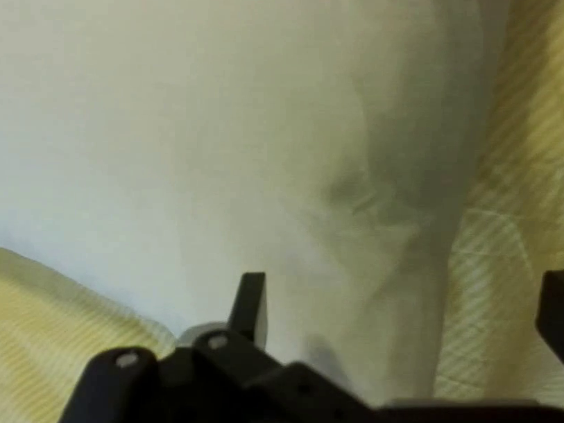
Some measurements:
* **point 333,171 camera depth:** 19 centimetres.
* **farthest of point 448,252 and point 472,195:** Point 472,195.
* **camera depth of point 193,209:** 21 centimetres.
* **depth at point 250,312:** 13 centimetres.
